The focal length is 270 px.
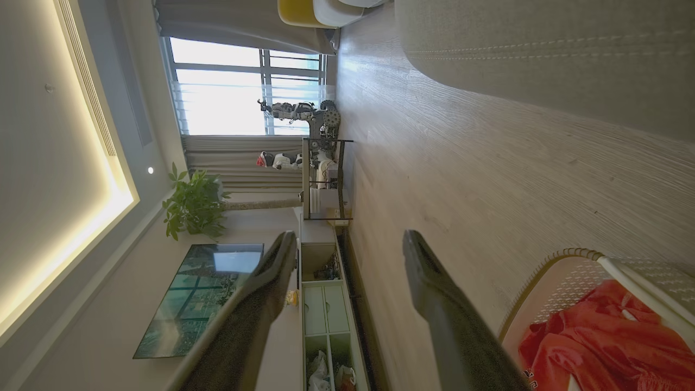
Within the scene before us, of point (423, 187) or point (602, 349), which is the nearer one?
point (602, 349)

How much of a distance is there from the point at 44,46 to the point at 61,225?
1596 mm

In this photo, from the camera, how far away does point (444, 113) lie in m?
0.868

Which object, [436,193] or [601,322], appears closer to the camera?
[601,322]

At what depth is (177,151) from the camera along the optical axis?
3.722 metres

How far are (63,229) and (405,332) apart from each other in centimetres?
318.3

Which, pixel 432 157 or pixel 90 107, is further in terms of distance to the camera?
pixel 90 107

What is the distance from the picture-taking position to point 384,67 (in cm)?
146.7

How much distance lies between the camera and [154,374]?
192.5 cm

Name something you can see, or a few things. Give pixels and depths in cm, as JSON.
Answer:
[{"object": "plant", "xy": [195, 203], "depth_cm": 326.1}, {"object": "clothing", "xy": [602, 337], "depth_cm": 33.3}, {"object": "low cabinet", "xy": [326, 315], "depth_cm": 178.7}]

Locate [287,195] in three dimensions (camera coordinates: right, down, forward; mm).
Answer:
(-717, 15, 3287)

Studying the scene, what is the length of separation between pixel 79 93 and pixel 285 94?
6.983ft

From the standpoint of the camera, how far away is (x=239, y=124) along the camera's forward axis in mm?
3700

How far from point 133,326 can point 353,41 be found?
10.007 feet

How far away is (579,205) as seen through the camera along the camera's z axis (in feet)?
1.465

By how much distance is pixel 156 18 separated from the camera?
9.774 ft

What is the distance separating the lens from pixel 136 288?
2.589 m

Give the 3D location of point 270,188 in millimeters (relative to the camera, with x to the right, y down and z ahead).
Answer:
(-1083, -83, 3831)
